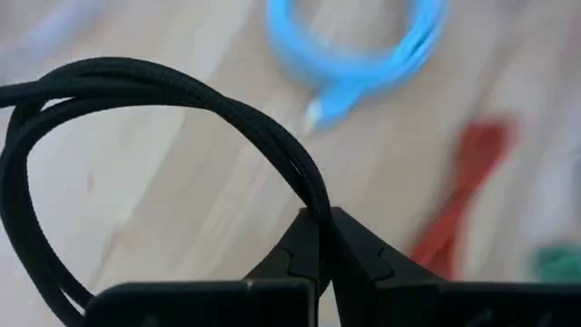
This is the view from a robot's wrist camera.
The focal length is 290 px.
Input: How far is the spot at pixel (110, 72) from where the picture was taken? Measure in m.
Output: 0.083 m
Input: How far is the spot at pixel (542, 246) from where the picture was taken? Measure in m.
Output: 0.212 m
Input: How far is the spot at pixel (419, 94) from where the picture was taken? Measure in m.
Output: 0.226 m
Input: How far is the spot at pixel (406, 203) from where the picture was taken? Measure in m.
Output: 0.214 m
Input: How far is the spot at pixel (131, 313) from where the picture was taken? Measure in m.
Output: 0.037 m
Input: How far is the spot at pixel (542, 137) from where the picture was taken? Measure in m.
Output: 0.224 m
